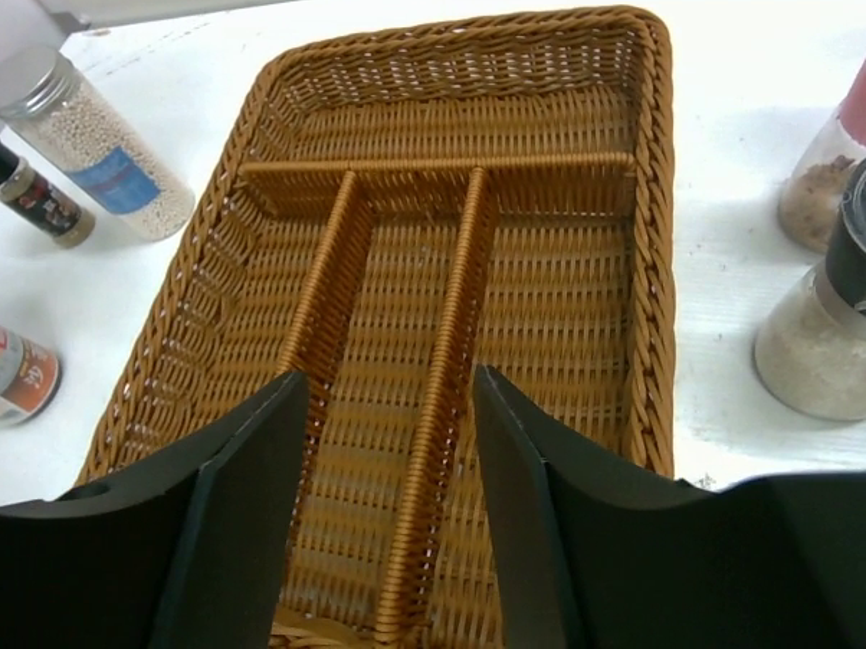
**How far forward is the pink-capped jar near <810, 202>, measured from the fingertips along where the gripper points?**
0.151 metres.

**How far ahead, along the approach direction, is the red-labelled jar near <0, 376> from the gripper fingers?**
0.131 metres.

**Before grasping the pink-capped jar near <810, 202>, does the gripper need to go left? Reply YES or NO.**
NO.

